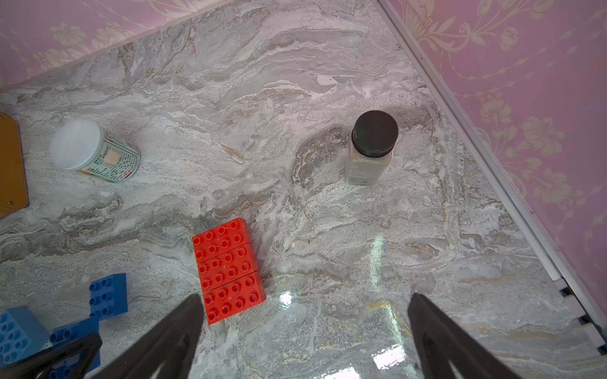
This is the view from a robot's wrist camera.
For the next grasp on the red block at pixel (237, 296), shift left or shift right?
left
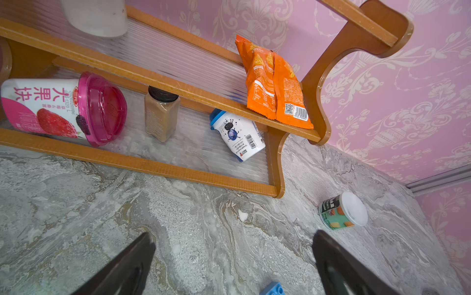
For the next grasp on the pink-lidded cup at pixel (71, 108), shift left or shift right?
left
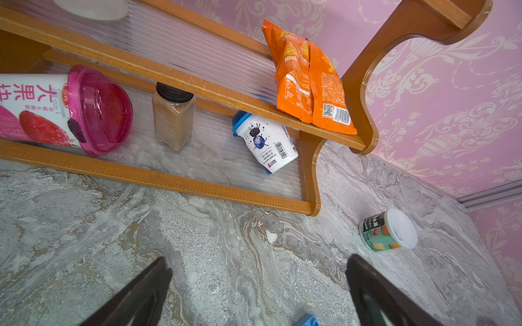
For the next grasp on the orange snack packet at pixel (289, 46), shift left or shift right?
right
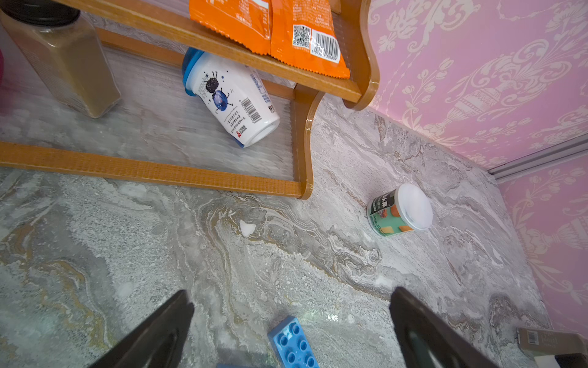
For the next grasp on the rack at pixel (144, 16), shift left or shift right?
left
